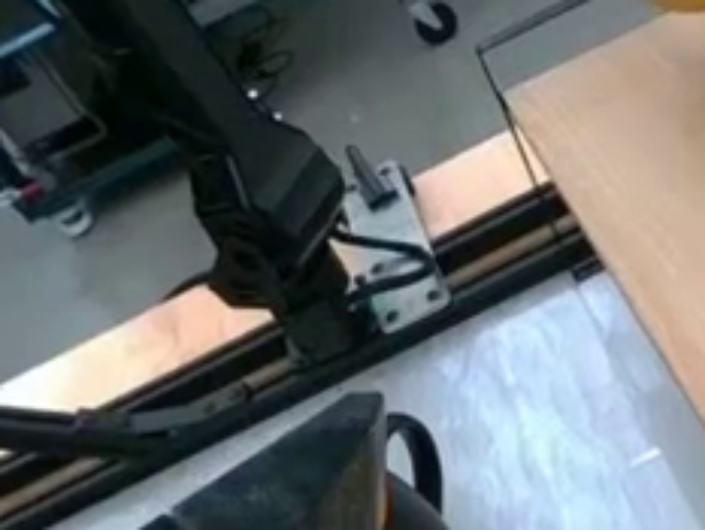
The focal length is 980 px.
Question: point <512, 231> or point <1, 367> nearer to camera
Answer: point <512, 231>

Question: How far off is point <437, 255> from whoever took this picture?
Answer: approx. 67.4 cm

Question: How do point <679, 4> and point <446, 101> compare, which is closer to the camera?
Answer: point <679, 4>

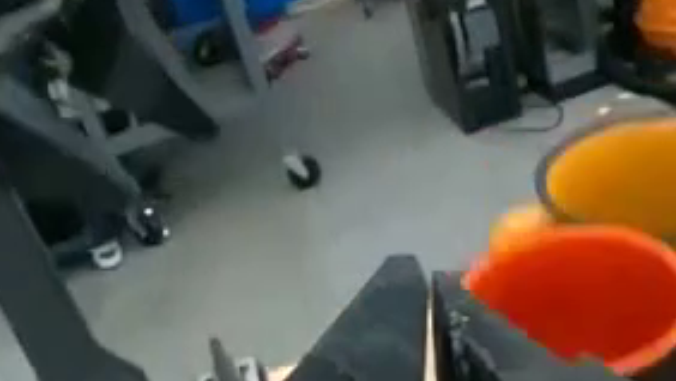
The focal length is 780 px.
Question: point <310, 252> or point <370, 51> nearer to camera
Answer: point <310, 252>

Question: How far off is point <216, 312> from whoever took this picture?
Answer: approx. 225.1 cm

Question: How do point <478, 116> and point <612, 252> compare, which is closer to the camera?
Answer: point <612, 252>

